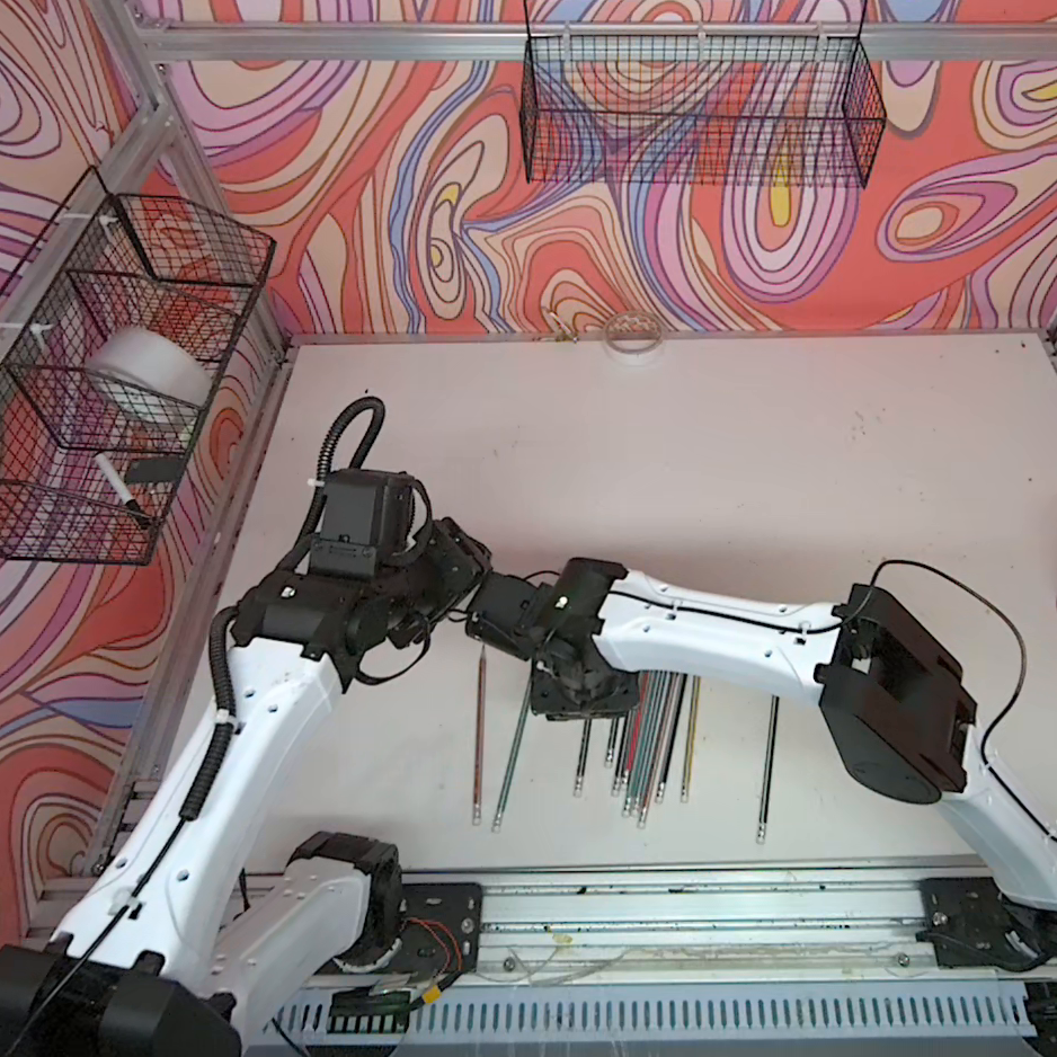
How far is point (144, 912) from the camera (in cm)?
40.6
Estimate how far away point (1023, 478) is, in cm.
106.4
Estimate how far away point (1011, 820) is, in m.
0.591
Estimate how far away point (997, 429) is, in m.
1.130
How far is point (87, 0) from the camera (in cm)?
84.3
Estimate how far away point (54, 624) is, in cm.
80.5
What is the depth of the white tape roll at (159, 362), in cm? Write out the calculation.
Edge pixels: (105, 338), (213, 385)
Physical size ≈ 10.6 cm
Size in pixels = √((213 − 105)² + (385 − 338)²) = 118 px
Focal length ≈ 830 px
Distance from the camera = focal length × physical size / size in pixels = 830 × 10.6 / 118 = 74.6 cm
